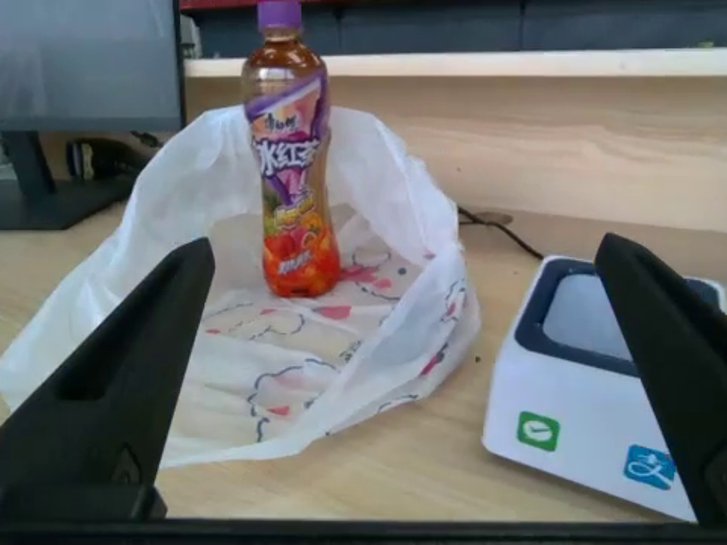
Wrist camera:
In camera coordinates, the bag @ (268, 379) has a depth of 12.6 inches.
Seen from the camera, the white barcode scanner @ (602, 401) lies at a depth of 8.9 inches.
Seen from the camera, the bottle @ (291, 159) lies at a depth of 14.9 inches.
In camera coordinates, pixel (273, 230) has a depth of 16.2 inches.
